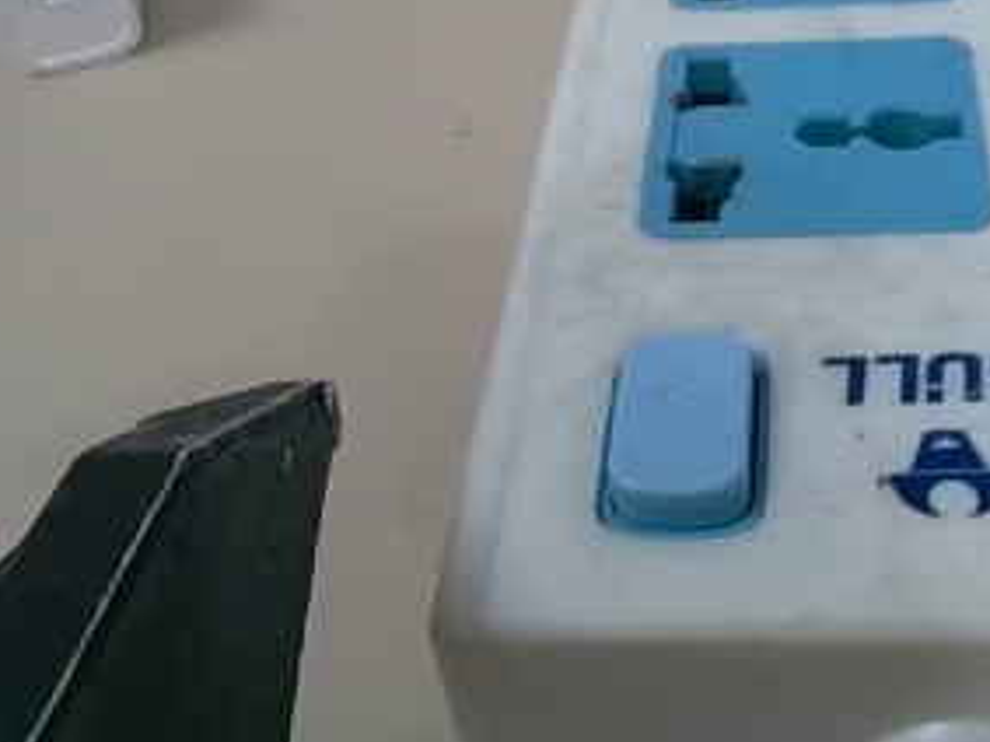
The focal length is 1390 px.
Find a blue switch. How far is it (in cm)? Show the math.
Position in the image: (680, 428)
Opposite edges: (606, 434), (767, 434)
Size in the image = 767 - 606 = 161 px
Physical size ≈ 1.3 cm
Distance from the camera = focal length · physical size / size in the image = 1390 · 1.3 / 161 = 11.2 cm
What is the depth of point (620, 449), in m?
0.107
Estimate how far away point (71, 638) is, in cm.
6.4
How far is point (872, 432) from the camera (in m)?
0.110
